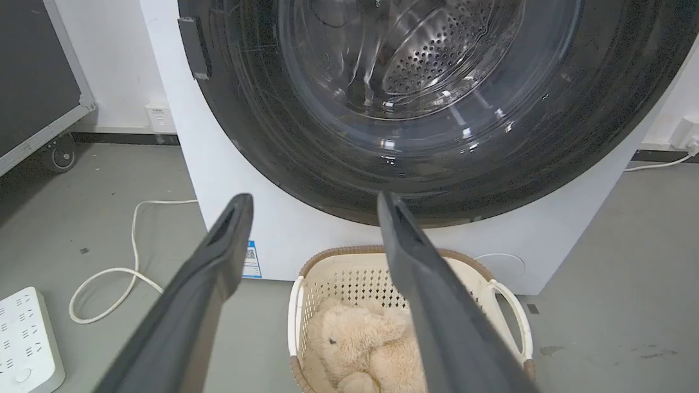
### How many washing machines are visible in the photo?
There is one washing machine.

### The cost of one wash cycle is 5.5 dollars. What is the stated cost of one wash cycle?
5.5 dollars

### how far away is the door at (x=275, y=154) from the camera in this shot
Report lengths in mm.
380 mm

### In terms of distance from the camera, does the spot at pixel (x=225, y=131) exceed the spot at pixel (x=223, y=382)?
No

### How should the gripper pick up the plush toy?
Grasp its soft body gently and lift it straight up, clear of the rim around it.

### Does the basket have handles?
Yes, it does.

